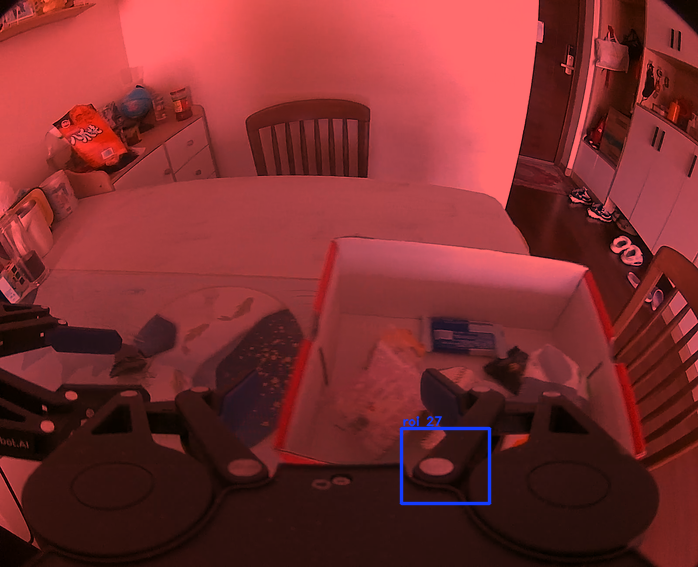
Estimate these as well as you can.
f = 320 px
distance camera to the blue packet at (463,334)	34 cm
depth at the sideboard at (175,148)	99 cm
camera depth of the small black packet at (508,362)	30 cm
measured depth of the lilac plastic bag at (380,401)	24 cm
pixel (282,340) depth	37 cm
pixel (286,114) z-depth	103 cm
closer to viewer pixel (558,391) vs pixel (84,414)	pixel (84,414)
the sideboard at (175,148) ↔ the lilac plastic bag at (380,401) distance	117 cm
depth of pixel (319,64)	95 cm
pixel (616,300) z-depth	134 cm
